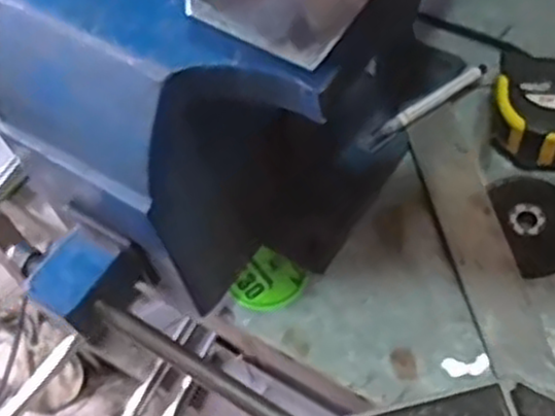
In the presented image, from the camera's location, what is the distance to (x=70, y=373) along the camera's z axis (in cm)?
112.9

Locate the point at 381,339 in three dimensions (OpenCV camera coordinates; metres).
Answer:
(0.076, 0.096, 0.556)

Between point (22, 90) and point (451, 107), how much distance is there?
358 mm

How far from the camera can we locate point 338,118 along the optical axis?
61.8cm

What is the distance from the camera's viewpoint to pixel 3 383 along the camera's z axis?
1.099 meters

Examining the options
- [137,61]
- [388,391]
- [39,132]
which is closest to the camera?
[137,61]

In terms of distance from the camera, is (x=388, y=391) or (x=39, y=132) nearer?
(x=39, y=132)

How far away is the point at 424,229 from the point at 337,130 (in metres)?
0.103

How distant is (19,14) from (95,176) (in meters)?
0.088

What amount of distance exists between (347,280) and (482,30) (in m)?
0.280

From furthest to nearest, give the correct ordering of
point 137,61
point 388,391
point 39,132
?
point 388,391
point 39,132
point 137,61

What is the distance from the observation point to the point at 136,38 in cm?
39.7

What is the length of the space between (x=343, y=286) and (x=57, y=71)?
26.7 cm

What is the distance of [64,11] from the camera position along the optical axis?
16.36 inches

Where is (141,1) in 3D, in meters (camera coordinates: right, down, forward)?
(-0.068, -0.103, 0.410)

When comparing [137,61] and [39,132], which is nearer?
[137,61]

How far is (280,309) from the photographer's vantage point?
0.581 meters

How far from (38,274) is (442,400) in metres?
0.278

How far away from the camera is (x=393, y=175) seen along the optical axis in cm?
63.3

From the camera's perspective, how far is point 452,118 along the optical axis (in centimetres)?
64.8

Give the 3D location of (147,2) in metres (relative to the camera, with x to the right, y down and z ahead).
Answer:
(-0.064, -0.102, 0.409)

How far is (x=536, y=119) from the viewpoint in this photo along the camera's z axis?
59.5 centimetres
